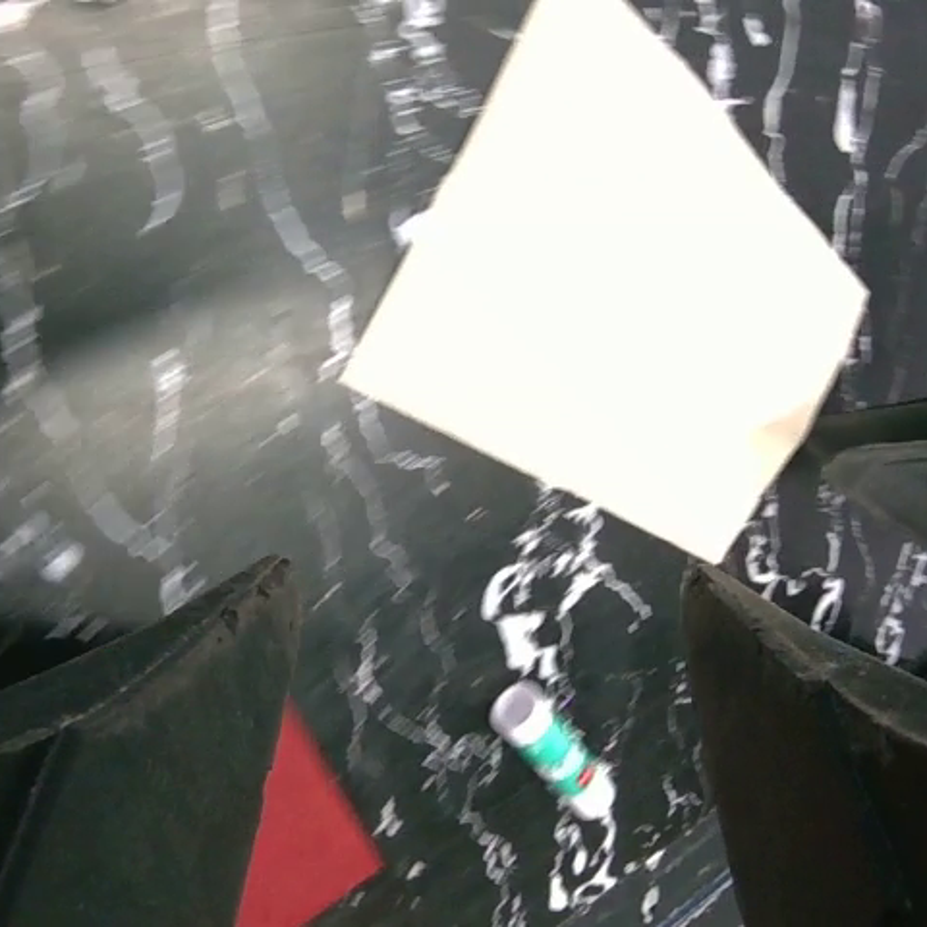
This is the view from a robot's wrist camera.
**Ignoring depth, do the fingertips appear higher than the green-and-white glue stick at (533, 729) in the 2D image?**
Yes

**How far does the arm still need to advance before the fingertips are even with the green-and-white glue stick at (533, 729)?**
1.8 in

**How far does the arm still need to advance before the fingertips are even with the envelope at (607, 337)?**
5.6 in

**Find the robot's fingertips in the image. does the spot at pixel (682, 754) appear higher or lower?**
Lower

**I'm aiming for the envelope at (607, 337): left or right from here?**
Right

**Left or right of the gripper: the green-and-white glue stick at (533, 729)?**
Right

